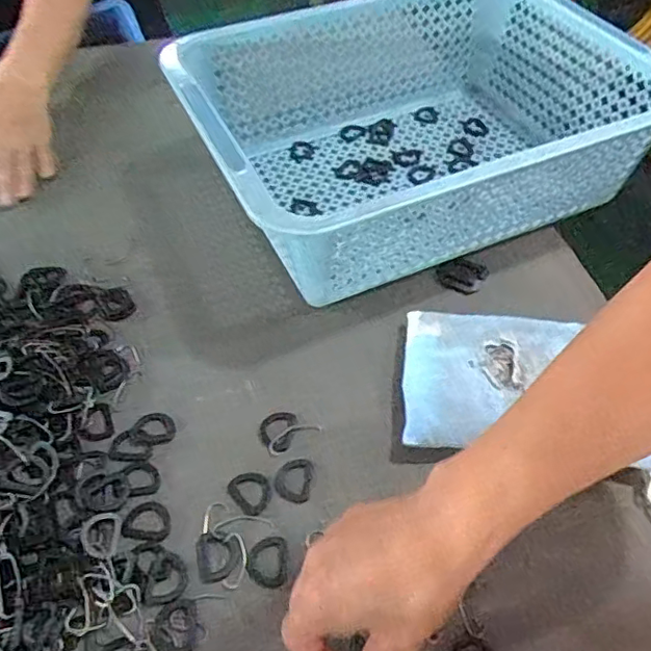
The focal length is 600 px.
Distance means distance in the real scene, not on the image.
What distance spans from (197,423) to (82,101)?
1.447ft

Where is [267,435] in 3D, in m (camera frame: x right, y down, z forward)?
(-0.041, 0.077, 0.425)

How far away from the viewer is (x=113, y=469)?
409 millimetres

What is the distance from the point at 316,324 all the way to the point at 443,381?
119 mm

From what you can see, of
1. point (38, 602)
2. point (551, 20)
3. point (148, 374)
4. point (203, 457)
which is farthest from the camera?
point (551, 20)

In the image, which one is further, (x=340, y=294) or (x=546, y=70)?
(x=546, y=70)

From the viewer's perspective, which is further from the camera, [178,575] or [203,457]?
[203,457]

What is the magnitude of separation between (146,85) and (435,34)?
336 millimetres

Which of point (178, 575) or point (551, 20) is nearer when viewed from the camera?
point (178, 575)

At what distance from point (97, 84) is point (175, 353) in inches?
15.57

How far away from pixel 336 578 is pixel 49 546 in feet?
0.639

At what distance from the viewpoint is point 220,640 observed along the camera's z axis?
34.4 centimetres

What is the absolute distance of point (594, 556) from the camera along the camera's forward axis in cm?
36.8

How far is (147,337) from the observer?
1.586 ft

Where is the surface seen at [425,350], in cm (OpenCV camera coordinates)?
(7.3, 1.9, 44.2)

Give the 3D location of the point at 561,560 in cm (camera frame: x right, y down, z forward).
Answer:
(14.3, 14.3, 36.7)

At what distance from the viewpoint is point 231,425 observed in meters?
0.433

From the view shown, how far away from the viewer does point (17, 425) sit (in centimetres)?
41.2

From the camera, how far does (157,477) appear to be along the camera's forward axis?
408mm

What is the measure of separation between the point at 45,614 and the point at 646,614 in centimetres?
34.6

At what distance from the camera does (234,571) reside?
36.8 centimetres

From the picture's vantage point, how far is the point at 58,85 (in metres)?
0.673

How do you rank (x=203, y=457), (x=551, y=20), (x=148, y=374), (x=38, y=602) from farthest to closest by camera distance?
(x=551, y=20)
(x=148, y=374)
(x=203, y=457)
(x=38, y=602)
